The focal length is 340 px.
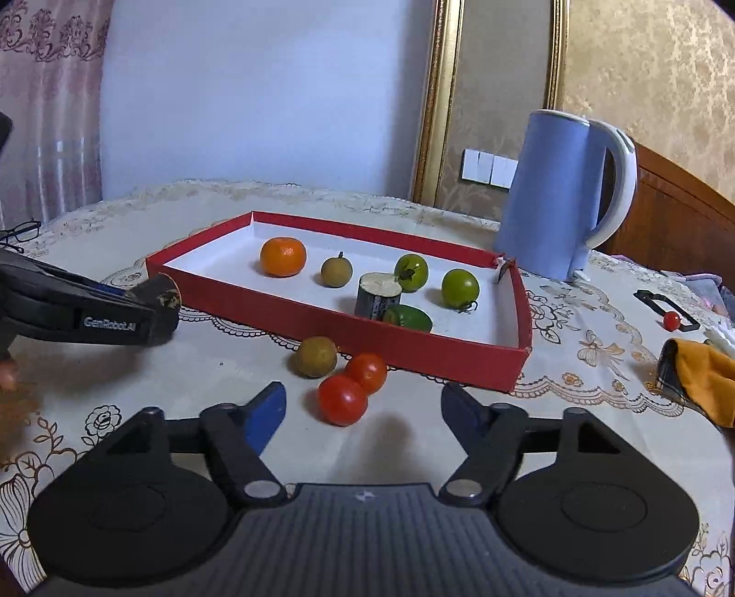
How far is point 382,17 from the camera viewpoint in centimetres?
76.6

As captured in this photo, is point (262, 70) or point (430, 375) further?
point (262, 70)

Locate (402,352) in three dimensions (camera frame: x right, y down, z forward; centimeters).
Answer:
(2.5, 3.0, 21.7)

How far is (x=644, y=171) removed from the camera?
79.1 centimetres

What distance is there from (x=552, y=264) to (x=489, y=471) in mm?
432

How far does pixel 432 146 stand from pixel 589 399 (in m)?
0.830

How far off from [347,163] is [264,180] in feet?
0.891

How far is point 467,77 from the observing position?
0.772 meters

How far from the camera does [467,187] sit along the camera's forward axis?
917mm

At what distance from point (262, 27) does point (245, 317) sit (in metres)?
1.072

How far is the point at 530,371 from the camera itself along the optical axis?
23.7 centimetres

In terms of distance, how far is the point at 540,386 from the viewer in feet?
0.724

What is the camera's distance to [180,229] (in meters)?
0.437

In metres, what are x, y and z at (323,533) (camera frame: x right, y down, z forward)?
(-0.006, 0.036, 0.046)

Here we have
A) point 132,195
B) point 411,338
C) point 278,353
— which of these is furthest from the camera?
point 132,195

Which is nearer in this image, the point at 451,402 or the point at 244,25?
the point at 451,402

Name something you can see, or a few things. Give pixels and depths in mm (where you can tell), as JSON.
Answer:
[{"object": "black clip", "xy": [690, 328]}, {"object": "tray", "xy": [459, 363], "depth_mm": 209}, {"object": "longan", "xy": [315, 355], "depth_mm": 202}, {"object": "orange cloth", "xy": [703, 376]}]

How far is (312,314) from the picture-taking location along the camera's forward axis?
0.222 metres
